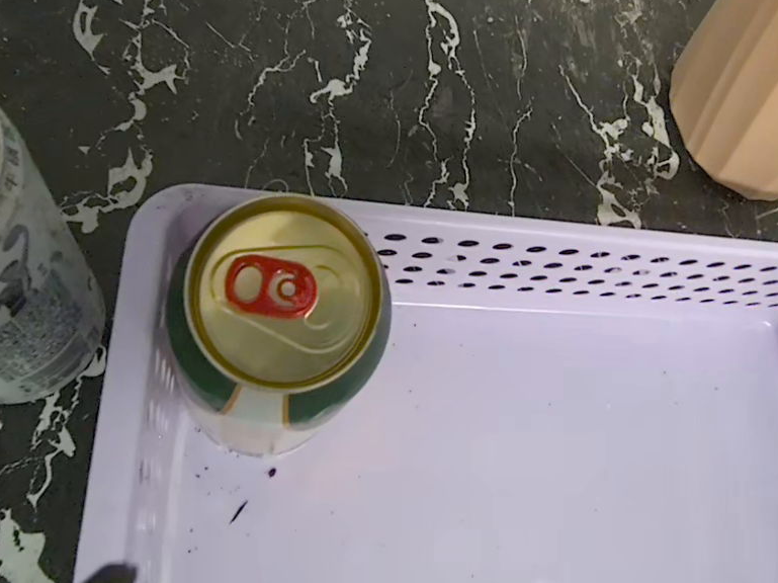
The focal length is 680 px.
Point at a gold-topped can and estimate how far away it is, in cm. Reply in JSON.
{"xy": [279, 295], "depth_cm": 19.1}
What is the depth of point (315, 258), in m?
0.20
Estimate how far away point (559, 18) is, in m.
0.42
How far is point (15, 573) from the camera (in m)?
0.24
